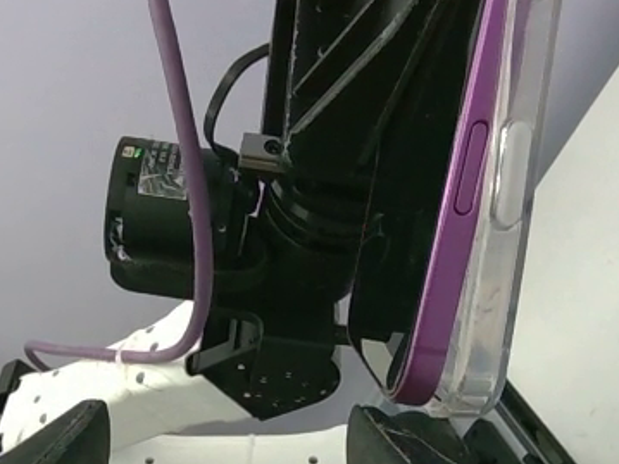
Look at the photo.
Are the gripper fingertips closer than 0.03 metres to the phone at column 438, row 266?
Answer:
nope
